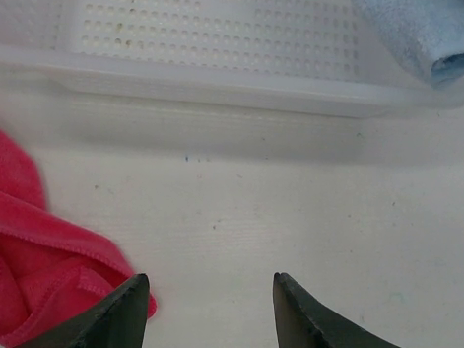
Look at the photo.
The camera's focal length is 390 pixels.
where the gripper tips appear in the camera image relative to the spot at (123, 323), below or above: Above.
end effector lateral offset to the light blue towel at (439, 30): Right: 118 millimeters.
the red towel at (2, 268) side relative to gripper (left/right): Left.
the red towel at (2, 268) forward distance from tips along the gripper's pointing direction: 65 millimeters.
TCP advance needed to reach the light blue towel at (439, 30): 125 millimeters.
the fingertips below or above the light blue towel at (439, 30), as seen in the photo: Below.
